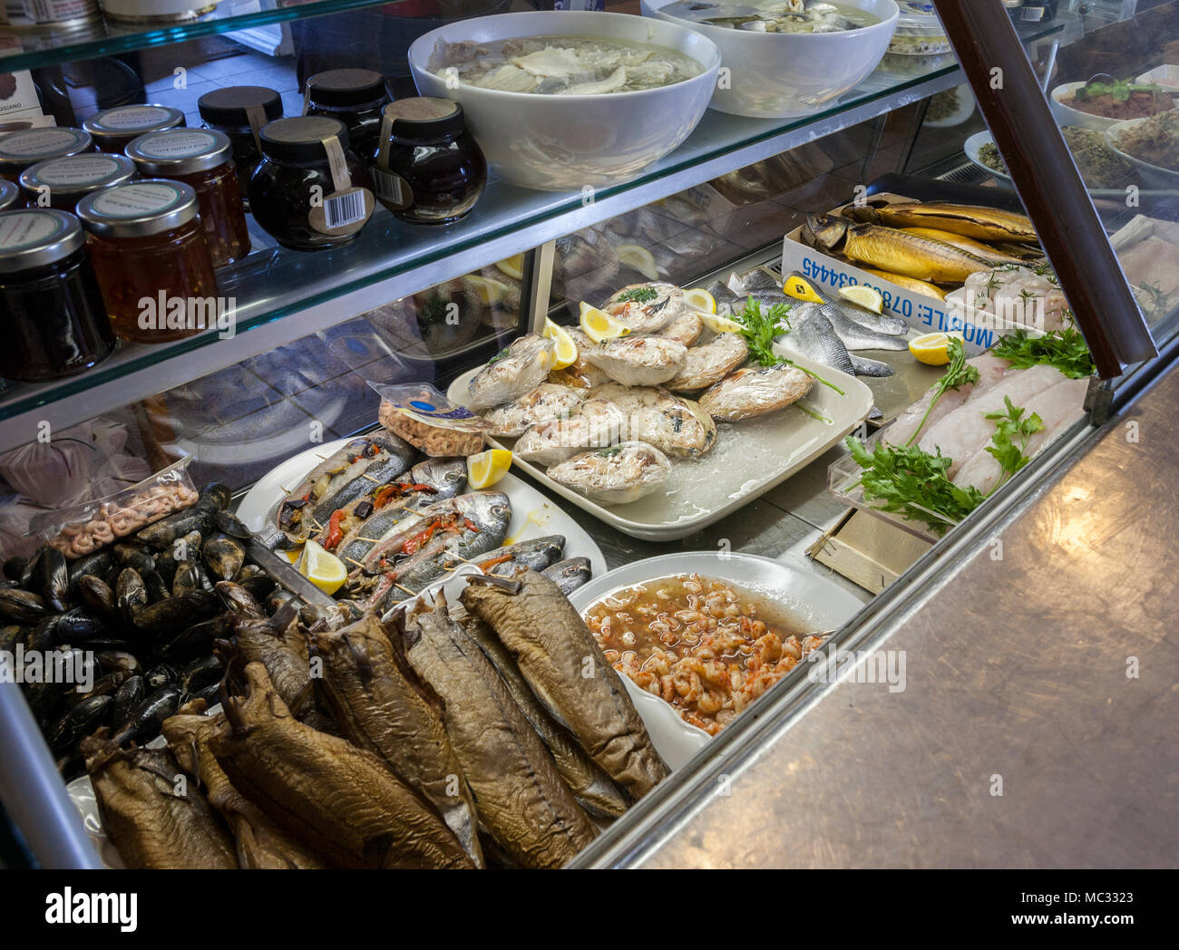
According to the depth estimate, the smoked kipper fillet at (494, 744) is 90.1cm from the camera.
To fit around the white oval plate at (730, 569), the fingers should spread 21.2cm.
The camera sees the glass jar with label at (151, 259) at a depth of 78.5cm.
